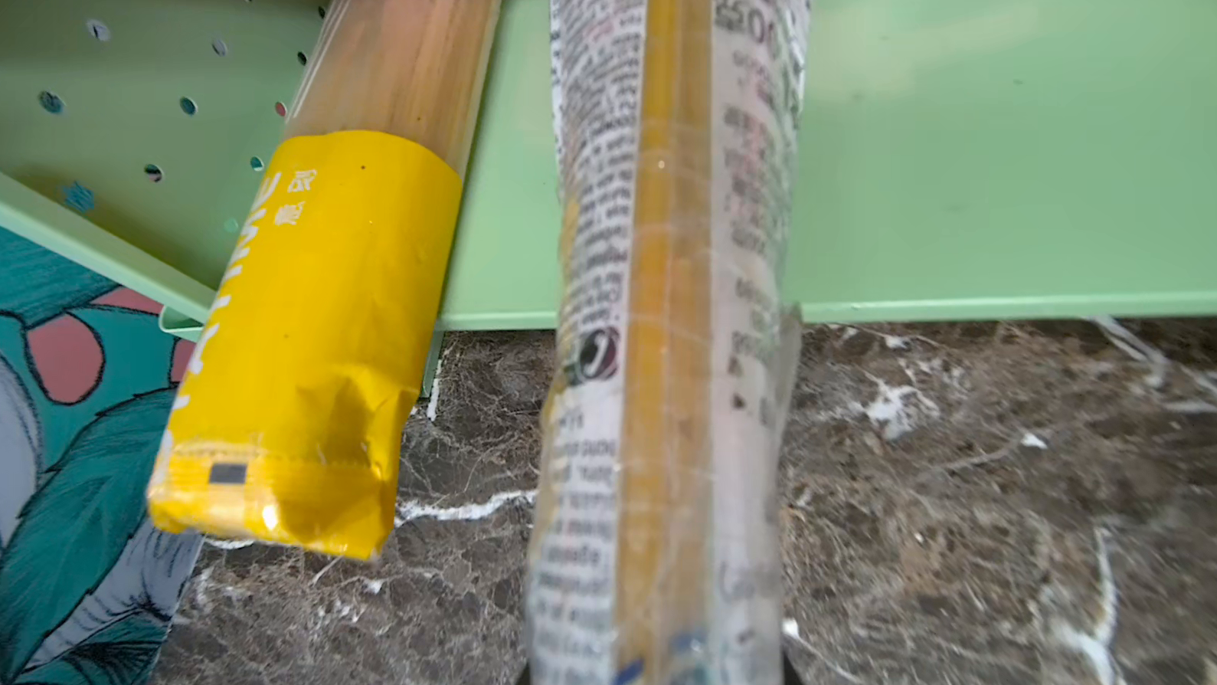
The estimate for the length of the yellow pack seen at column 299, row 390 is 12.5 cm.
